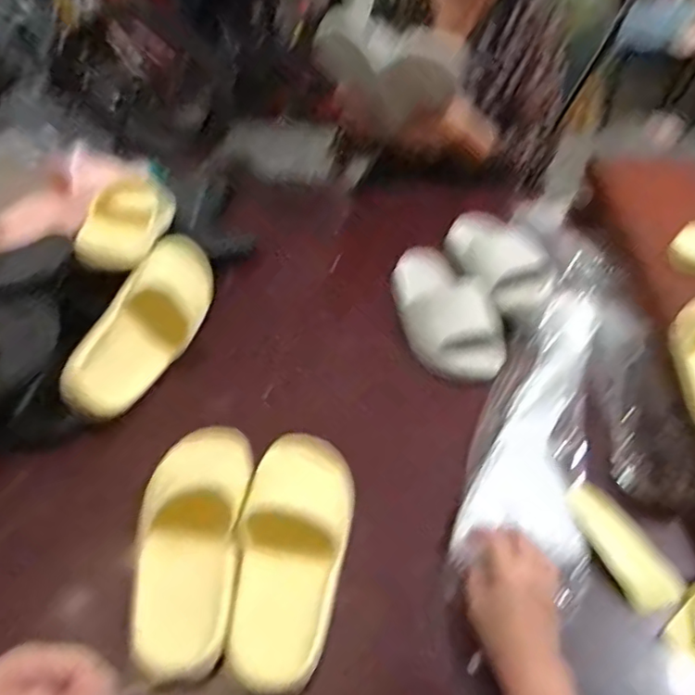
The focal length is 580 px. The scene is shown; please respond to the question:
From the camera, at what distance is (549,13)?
1144 millimetres

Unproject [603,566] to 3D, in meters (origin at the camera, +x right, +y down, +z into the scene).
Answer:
(0.255, 0.219, 0.557)

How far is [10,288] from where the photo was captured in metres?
0.674

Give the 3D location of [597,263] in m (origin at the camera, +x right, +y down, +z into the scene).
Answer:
(0.389, -0.130, 0.891)

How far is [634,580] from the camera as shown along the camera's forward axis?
1.779 feet

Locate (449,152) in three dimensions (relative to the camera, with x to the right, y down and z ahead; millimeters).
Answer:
(202, -383, 1150)

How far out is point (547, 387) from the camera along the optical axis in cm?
70.8

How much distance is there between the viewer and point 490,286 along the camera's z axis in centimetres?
82.4

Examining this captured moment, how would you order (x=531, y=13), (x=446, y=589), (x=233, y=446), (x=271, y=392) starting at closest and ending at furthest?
1. (x=446, y=589)
2. (x=233, y=446)
3. (x=271, y=392)
4. (x=531, y=13)

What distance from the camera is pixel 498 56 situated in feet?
3.837

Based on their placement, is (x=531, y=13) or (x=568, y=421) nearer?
(x=568, y=421)

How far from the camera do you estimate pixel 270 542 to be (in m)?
0.536

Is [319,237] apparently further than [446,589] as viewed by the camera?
Yes

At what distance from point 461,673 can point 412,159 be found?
0.983 meters

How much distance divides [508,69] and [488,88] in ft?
0.165

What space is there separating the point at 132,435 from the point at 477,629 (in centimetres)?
44.3

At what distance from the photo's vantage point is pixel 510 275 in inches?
32.12

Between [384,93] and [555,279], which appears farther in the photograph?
[384,93]

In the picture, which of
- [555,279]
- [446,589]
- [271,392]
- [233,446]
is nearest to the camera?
[446,589]

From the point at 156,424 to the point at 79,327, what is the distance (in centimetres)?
14.7

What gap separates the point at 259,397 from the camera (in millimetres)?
720

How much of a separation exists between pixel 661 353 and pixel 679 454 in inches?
6.36

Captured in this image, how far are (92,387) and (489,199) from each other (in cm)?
85.7
